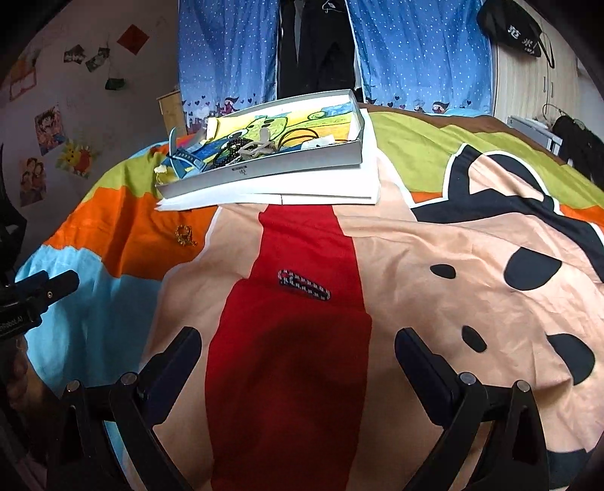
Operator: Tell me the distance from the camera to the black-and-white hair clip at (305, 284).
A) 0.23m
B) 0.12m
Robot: A) 0.23m
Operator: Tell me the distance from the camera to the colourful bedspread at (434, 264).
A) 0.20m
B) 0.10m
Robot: A) 0.20m
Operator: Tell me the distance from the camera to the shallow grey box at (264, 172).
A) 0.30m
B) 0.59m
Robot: A) 0.30m
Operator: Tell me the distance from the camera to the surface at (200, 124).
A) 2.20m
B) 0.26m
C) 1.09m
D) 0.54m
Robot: C) 1.09m
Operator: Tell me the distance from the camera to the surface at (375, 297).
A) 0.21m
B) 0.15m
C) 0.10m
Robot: A) 0.21m
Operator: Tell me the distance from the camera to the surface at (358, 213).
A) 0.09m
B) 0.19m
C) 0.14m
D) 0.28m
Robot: D) 0.28m
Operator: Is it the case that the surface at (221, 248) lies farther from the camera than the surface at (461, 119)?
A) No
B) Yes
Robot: A) No
